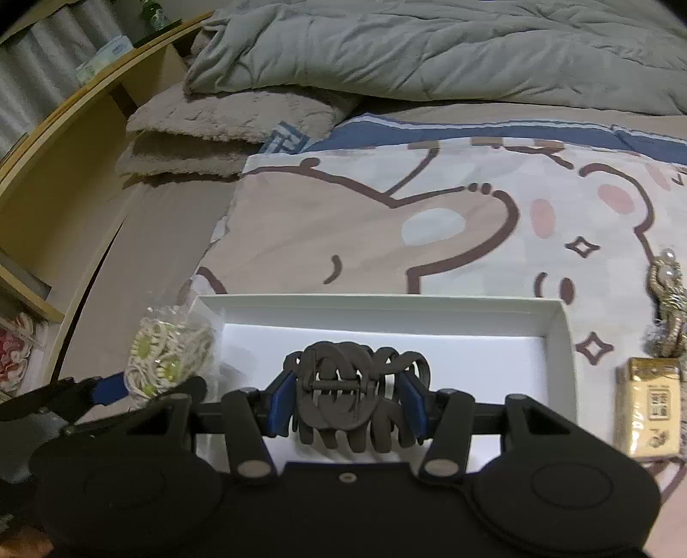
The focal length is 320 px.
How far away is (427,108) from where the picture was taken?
0.470m

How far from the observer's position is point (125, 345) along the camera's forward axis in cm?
36.5

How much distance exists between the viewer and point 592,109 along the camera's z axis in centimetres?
35.5

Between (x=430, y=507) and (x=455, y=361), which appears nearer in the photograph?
(x=430, y=507)

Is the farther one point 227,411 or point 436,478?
point 227,411

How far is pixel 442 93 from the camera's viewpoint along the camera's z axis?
437 millimetres

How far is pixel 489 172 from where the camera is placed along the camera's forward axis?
0.310 metres

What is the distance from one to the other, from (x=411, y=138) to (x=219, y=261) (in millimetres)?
284

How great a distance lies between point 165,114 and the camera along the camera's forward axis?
0.437m

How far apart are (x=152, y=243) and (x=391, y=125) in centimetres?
43.2

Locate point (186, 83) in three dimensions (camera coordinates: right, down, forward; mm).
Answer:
(-276, -361, 395)

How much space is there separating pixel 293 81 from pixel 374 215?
31.1cm

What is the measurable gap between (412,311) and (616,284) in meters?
0.192

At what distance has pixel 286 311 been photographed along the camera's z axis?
274 mm

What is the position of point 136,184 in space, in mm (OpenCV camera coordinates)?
(-493, -260, 582)

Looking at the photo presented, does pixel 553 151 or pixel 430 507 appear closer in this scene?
pixel 430 507

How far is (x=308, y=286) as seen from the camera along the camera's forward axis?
320 mm
